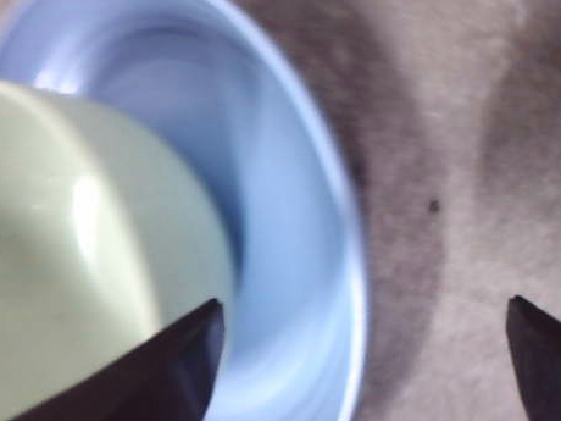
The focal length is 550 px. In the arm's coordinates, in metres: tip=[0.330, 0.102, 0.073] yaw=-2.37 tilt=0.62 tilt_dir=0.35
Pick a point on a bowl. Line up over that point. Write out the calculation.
Bowl: at (98, 241)
Spot straight below the gripper: (449, 270)
Offset right in the picture ≈ -0.147 m
Offset up in the picture ≈ -0.009 m, after correcting for the viewing angle (in raw pixels, the point is above the landing spot)
Picture right, in the arm's axes = (cos(yaw), sin(yaw)) = (cos(-2.37), sin(-2.37)) = (-0.717, -0.697)
Picture up, in the arm's axes = (-sin(yaw), cos(yaw)) = (0.697, -0.717)
Move = offset right * picture right + offset up * picture up = -0.147 * (-0.717, -0.697) + (-0.009) * (0.697, -0.717) = (0.099, 0.109) m
Goal = tip + move = (0.330, 0.102) + (0.099, 0.109) = (0.429, 0.211) m
Distance to move = sqrt(0.099^2 + 0.109^2) = 0.147 m
Already lined up (within 0.02 m)? 0.147 >= 0.02, so no
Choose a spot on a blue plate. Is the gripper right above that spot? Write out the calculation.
Blue plate: at (127, 33)
Spot straight below the gripper: (449, 270)
Offset right in the picture ≈ -0.120 m
Offset up in the picture ≈ 0.071 m
Picture right, in the arm's axes = (cos(yaw), sin(yaw)) = (cos(-2.37), sin(-2.37)) = (-0.717, -0.697)
Picture up, in the arm's axes = (-sin(yaw), cos(yaw)) = (0.697, -0.717)
Move = offset right * picture right + offset up * picture up = -0.120 * (-0.717, -0.697) + 0.071 * (0.697, -0.717) = (0.136, 0.033) m
Goal = tip + move = (0.330, 0.102) + (0.136, 0.033) = (0.466, 0.135) m
Distance to move = sqrt(0.136^2 + 0.033^2) = 0.140 m
Lined up (within 0.02 m)? 0.140 >= 0.02, so no
